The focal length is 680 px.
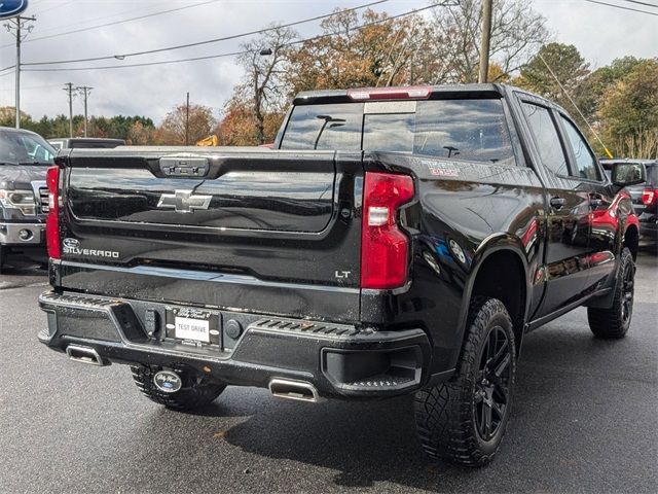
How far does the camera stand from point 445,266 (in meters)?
2.99

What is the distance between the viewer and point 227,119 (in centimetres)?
5175

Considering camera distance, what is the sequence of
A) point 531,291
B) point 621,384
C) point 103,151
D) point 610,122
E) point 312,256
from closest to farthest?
point 312,256 < point 103,151 < point 531,291 < point 621,384 < point 610,122

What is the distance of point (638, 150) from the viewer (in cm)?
4122

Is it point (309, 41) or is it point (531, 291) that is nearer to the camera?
point (531, 291)

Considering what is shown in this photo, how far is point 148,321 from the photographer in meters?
3.26

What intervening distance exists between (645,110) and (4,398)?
44.1 m

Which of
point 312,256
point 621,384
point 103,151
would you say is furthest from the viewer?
point 621,384

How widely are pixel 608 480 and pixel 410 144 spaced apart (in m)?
2.29

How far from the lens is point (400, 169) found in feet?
9.16

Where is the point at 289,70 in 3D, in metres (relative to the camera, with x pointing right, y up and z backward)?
(-2.72, 12.10, -46.41)

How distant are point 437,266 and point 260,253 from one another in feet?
2.54

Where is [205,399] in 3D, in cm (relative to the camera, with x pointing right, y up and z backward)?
(-79, -97, -430)

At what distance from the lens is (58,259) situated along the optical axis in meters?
3.57

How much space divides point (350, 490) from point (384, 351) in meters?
0.89

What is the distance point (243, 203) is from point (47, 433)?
1.97 meters

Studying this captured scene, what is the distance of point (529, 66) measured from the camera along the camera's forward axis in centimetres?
3884

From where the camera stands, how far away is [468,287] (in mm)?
3162

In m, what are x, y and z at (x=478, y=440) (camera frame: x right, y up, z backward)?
(0.73, -0.95, -3.31)

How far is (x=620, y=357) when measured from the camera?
5703 millimetres

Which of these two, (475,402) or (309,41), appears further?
(309,41)

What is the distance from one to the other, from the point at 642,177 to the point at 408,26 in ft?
131
